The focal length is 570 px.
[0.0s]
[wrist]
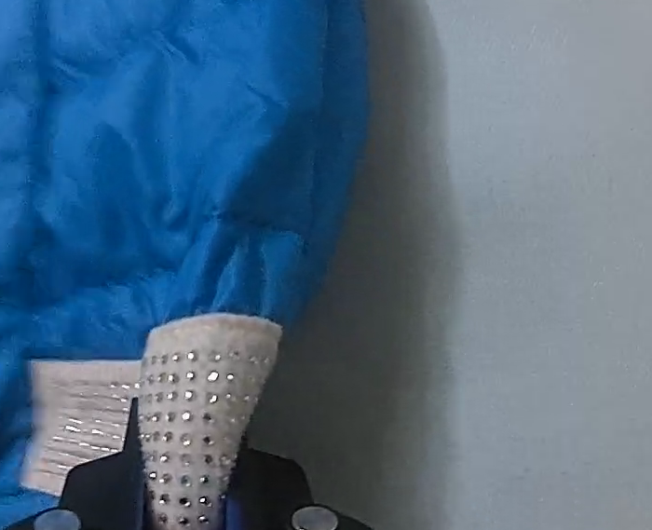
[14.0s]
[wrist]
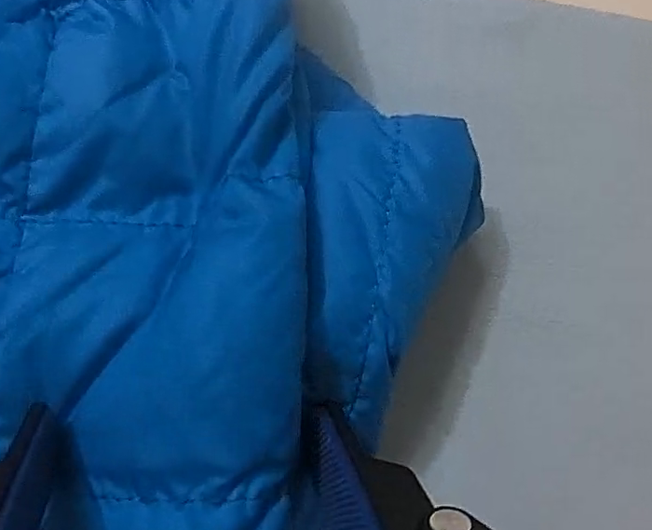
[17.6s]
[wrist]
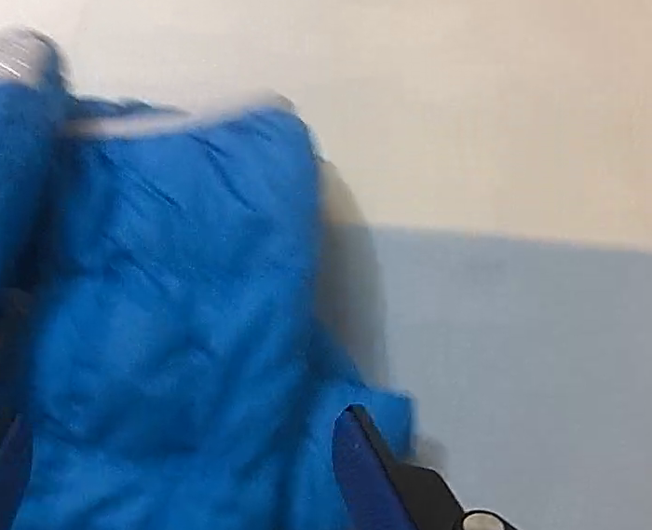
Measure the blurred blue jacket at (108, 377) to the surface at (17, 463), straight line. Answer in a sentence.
It comes to 8.5 cm.
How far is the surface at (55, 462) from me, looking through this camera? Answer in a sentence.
The depth is 17.6 cm.
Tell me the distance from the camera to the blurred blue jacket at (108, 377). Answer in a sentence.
The depth is 17.5 cm.
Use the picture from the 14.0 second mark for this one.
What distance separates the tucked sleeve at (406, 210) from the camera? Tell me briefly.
12.8 cm.
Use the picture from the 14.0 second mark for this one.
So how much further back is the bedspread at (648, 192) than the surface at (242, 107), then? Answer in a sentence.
Depth difference is 3.7 cm.
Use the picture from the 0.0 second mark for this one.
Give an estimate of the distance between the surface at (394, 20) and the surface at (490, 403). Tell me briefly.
Roughly 10.4 cm.
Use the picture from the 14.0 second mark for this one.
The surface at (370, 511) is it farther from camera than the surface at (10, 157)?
no
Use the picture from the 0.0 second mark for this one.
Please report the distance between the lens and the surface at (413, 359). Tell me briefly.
13.6 cm from the camera.
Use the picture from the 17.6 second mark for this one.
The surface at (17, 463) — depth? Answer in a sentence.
That's 9.2 cm.
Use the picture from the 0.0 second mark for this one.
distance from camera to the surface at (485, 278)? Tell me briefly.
About 13.4 cm from the camera.
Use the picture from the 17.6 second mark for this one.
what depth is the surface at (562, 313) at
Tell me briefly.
22.1 cm.
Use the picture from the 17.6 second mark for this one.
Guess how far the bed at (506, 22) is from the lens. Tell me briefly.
Roughly 28.0 cm.
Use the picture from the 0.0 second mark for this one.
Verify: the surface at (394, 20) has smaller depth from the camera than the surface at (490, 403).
no
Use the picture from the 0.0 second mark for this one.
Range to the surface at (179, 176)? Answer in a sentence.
The camera is 13.3 cm from the surface at (179, 176).
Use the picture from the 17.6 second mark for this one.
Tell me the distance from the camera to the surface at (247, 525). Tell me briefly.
Close to 15.9 cm.
